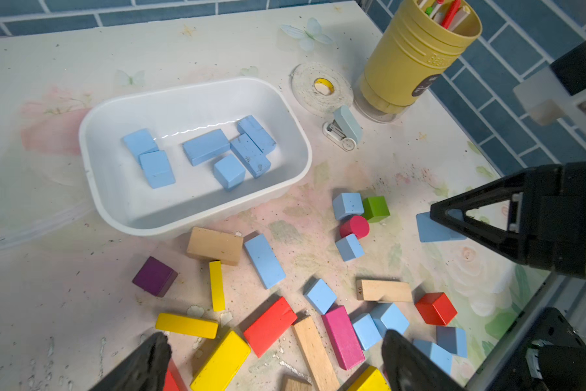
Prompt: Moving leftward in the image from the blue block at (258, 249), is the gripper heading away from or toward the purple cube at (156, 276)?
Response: Toward.

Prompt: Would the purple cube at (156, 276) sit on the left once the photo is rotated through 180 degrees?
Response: No.

